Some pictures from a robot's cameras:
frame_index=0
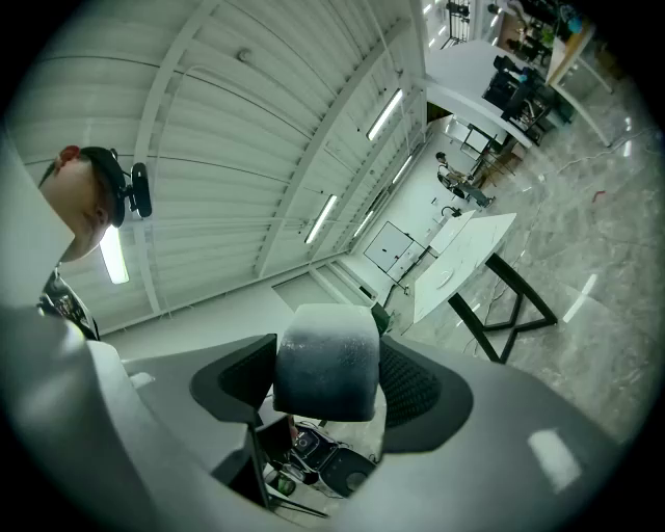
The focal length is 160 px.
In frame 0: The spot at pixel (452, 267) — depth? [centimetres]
Approximately 79 cm.

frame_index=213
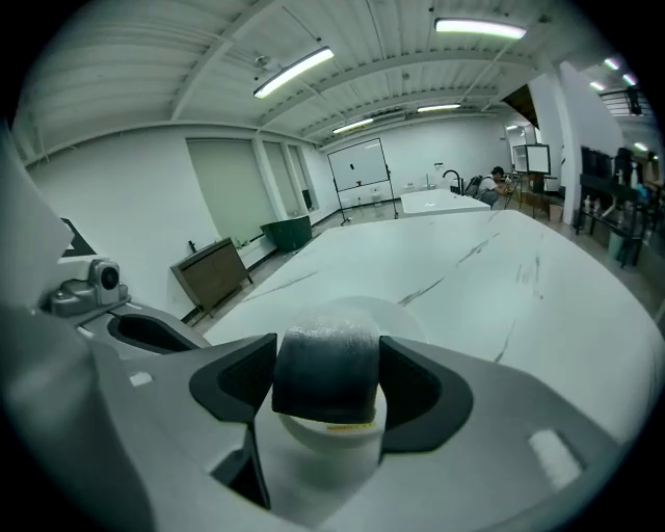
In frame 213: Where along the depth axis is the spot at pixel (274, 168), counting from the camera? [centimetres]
Approximately 358 cm.

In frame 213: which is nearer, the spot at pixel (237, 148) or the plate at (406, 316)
The plate at (406, 316).

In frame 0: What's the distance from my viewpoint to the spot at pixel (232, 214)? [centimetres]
Approximately 192 cm.

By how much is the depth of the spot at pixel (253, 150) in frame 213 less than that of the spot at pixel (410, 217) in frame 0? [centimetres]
188 cm.

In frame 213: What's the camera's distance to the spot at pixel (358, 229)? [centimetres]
Approximately 55 cm.

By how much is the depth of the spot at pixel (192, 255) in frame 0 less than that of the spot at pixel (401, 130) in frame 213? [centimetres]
203 cm.

